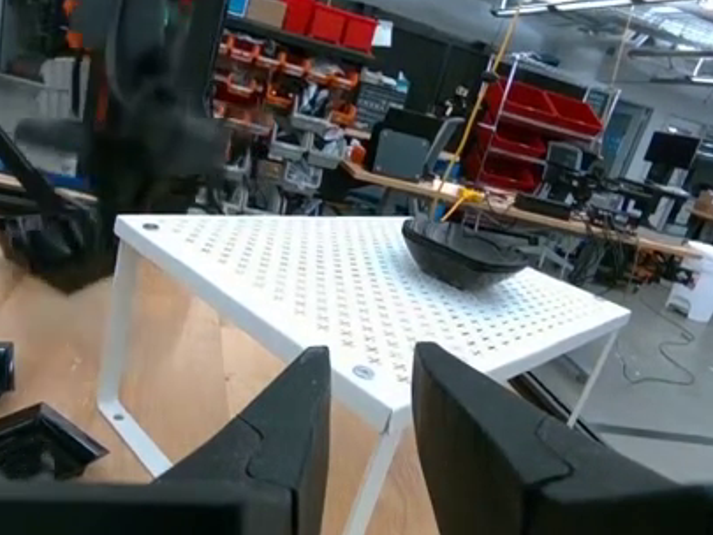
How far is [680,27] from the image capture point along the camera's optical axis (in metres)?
4.74

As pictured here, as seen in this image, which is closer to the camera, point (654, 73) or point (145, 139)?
point (145, 139)

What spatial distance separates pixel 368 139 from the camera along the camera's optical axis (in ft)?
8.36

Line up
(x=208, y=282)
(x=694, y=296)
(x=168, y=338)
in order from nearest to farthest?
(x=208, y=282), (x=168, y=338), (x=694, y=296)

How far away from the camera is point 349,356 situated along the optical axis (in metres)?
0.25

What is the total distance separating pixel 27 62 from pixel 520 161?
362.9cm

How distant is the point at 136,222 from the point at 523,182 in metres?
3.46

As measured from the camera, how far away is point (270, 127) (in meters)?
2.45

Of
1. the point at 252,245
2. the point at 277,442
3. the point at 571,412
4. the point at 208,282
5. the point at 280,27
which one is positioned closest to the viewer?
the point at 277,442

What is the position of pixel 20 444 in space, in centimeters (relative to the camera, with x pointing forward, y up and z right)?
(31.4, -10.3, -19.7)

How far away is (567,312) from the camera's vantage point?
0.41 metres

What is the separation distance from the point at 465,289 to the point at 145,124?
0.878 feet

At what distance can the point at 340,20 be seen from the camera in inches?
90.60

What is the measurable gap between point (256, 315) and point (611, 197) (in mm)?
3401

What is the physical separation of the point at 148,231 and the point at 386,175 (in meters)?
2.23

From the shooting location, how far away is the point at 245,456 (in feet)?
0.20

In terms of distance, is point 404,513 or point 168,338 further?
point 168,338

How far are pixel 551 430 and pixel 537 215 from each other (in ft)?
8.99

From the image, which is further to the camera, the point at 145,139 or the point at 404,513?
the point at 145,139

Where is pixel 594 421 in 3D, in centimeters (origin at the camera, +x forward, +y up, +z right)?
(258.5, -68.0, 104.3)

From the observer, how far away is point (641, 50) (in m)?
4.80

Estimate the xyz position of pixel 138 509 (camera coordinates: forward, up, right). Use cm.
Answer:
(3.3, -1.4, -1.3)

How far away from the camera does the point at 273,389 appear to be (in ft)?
0.27
